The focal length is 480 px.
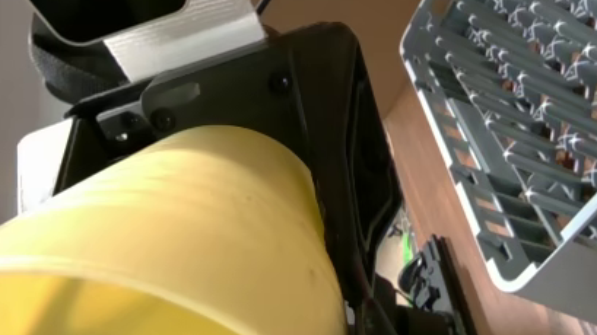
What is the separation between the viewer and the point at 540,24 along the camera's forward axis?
48.7cm

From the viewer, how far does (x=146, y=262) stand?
0.066 meters

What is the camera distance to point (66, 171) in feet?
0.464

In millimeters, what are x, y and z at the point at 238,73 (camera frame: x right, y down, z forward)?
(-18, -29, 146)

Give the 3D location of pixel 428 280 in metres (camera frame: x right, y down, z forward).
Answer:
(0.160, 0.138, 0.572)

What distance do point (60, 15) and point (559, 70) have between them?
0.474 metres

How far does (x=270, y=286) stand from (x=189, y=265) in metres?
0.014

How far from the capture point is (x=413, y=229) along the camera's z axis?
27.04 inches

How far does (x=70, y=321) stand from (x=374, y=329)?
0.070m

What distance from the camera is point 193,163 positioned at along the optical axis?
0.101 m

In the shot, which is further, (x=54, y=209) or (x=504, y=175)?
(x=504, y=175)

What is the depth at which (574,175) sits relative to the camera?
39.7 centimetres

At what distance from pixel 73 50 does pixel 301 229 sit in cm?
16.9

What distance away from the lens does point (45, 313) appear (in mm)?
106

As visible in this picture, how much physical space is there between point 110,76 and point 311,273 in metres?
0.170

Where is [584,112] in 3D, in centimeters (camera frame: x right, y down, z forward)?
(26.3, -5.0, 40.9)

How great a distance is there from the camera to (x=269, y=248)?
8.4 cm

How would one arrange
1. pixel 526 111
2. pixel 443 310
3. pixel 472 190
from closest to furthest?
pixel 472 190 → pixel 526 111 → pixel 443 310

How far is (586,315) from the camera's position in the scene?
329 millimetres

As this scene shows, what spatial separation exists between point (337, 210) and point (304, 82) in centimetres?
4.1

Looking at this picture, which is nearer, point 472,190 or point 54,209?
point 54,209

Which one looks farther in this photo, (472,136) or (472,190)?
(472,136)

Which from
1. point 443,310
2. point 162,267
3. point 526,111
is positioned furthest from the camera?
point 443,310
